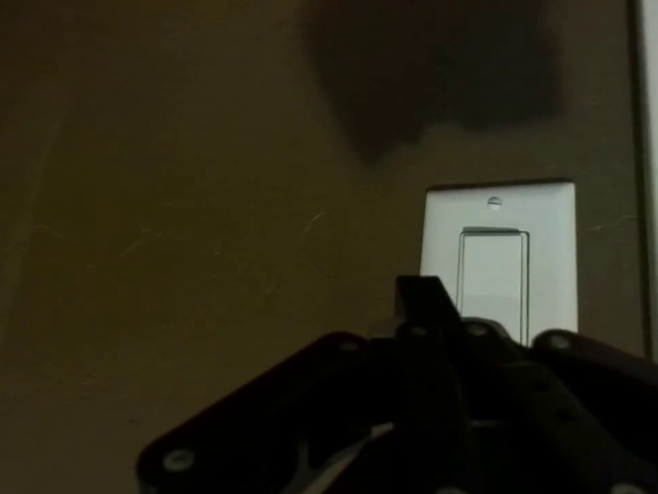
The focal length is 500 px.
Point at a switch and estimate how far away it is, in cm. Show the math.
Location: (492, 266)
Endpoints: (458, 285), (526, 285)
Span in the image = 526 - 458 = 68 px
Physical span ~ 3.1 cm
Depth = focal length * physical span / span in the image = 500 * 3.1 / 68 = 22.8 cm
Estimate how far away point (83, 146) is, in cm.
41.7
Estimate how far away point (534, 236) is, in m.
0.240
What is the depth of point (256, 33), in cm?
37.6
